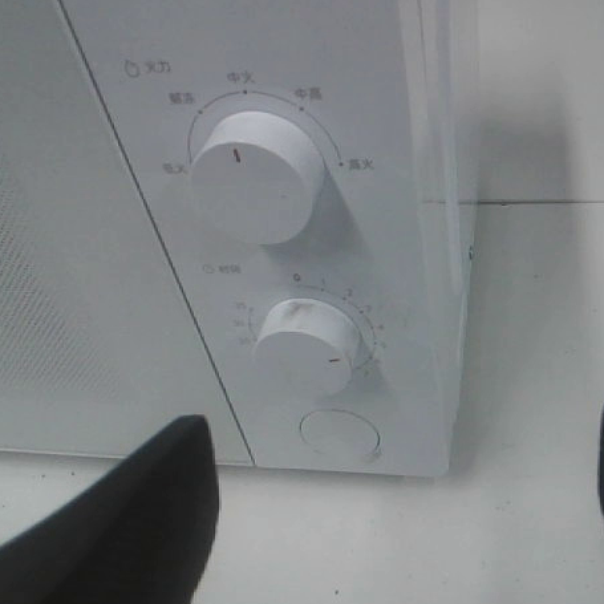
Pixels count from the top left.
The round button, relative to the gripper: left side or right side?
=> left
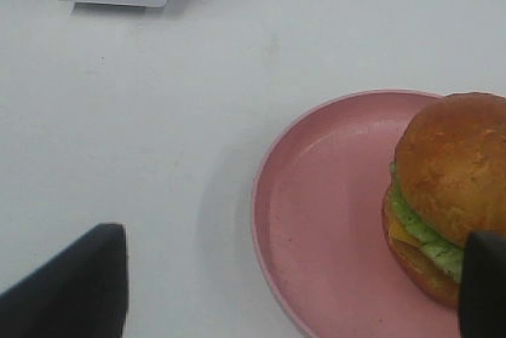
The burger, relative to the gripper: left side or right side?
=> right
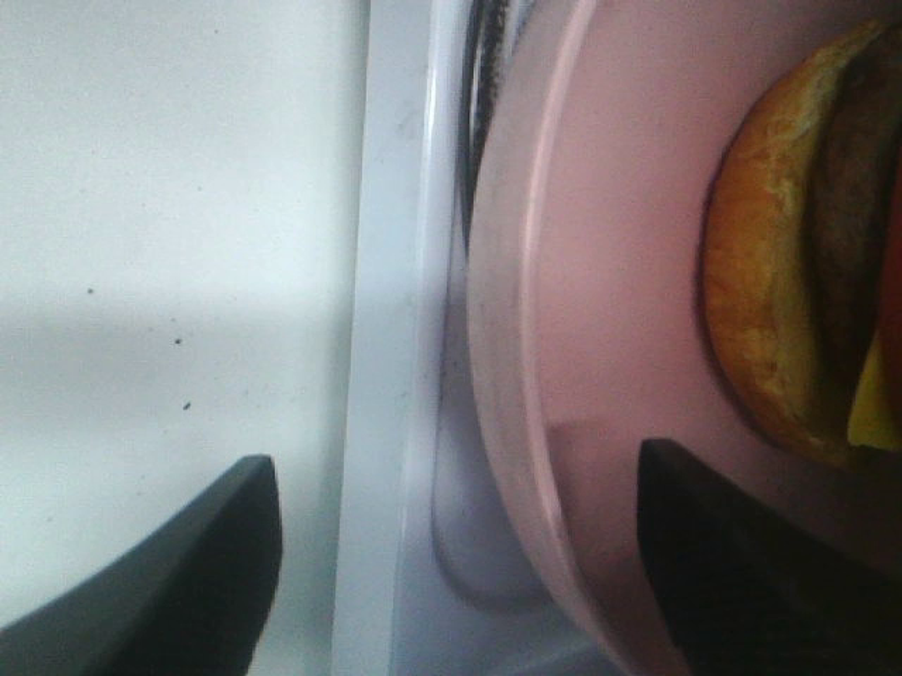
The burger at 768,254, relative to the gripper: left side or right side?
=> right
